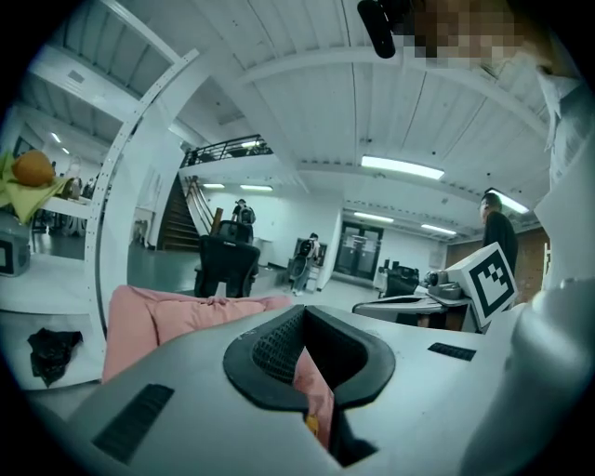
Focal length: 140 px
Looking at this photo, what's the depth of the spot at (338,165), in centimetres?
The spot at (338,165) appears at a camera distance of 269.6 centimetres.
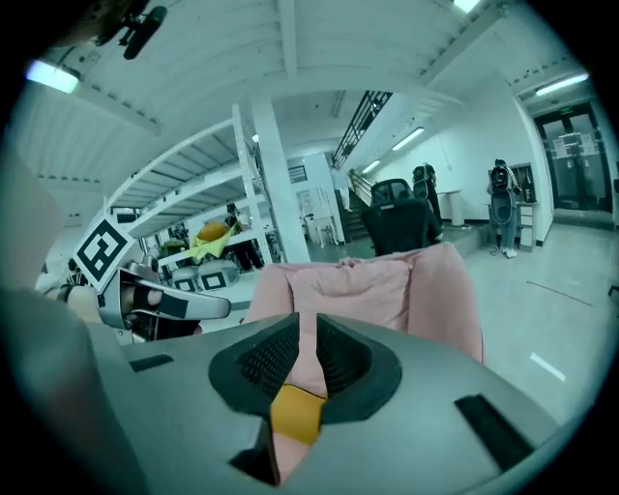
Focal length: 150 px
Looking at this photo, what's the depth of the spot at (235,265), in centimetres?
The spot at (235,265) appears at a camera distance of 130.4 centimetres.
